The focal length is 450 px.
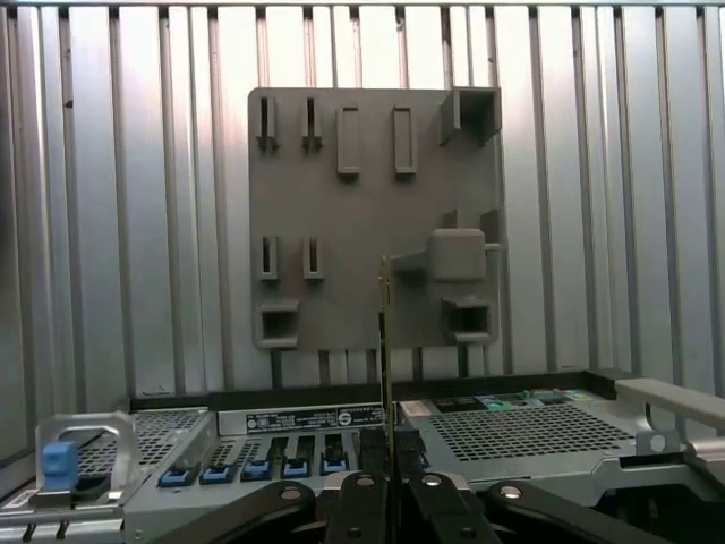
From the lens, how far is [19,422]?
1.166 feet

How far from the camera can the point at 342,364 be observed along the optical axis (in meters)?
0.378

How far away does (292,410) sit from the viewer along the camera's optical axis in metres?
0.357

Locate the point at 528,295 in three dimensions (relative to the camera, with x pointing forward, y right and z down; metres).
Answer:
(0.391, 0.146, 0.014)

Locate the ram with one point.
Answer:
(385, 341)

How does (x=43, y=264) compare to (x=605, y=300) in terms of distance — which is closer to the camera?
(x=43, y=264)

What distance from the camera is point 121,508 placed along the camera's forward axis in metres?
0.205

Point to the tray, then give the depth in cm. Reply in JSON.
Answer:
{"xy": [363, 193], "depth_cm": 37.3}

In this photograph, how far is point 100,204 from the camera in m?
0.363

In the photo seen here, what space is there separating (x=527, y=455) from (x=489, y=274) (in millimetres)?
173

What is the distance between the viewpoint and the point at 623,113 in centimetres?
40.2

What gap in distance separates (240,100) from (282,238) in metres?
0.122

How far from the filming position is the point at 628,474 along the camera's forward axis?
0.235 metres

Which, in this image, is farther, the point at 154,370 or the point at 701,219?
the point at 701,219

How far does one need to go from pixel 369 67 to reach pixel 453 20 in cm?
8.6

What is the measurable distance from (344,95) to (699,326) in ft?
1.235

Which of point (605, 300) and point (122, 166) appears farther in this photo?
point (605, 300)

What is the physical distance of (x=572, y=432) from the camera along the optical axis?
0.277m

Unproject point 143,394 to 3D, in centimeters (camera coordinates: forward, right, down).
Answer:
(36.2, -17.7, 9.5)
